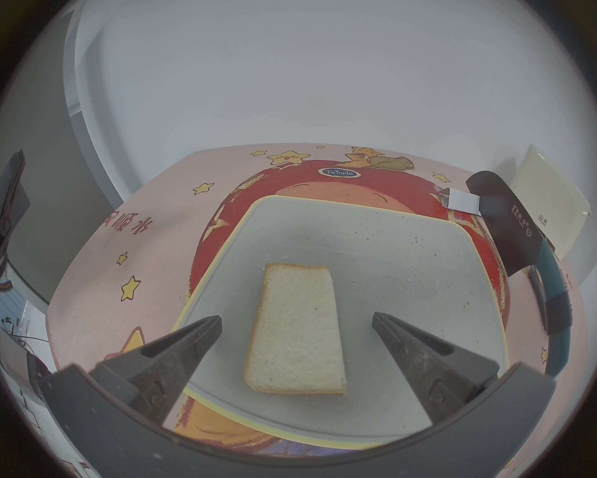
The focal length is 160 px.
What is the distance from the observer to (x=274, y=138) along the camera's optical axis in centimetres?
36.9

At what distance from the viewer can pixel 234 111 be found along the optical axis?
336 millimetres

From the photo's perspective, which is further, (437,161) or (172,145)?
(172,145)

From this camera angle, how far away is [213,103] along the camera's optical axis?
32.4 centimetres

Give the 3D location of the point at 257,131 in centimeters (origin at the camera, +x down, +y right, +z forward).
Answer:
(-27.7, -10.6, 36.5)

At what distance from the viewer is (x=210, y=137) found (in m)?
0.39

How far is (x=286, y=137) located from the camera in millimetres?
364

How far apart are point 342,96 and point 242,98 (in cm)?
24.1

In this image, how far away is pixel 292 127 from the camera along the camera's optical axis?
1.138ft

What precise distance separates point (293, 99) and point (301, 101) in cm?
1.9

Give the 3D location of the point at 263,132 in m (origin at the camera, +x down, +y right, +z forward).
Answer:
(-0.273, -0.092, 0.364)

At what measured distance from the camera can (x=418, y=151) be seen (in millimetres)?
312

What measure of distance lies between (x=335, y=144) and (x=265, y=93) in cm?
21.2

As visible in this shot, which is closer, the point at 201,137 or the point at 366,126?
the point at 366,126

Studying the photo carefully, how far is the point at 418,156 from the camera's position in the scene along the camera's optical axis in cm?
32.0

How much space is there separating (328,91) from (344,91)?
3.5 centimetres

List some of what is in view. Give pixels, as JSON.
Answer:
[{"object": "dark blade", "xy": [505, 221]}, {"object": "grey cutting board", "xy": [404, 261]}]
